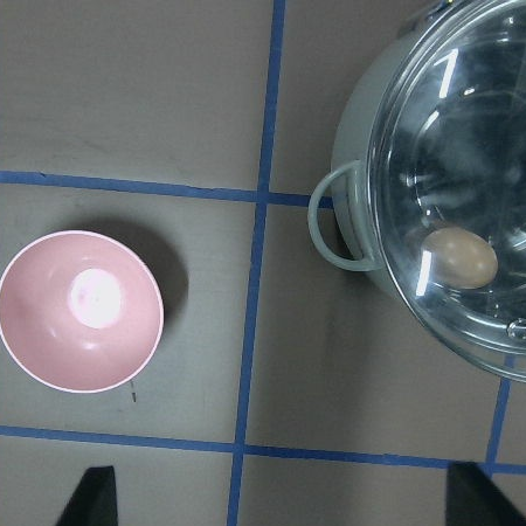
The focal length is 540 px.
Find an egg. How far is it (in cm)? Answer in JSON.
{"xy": [459, 256], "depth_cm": 40.0}
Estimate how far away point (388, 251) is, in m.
0.348
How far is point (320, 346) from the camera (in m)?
0.492
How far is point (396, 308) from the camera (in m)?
0.484
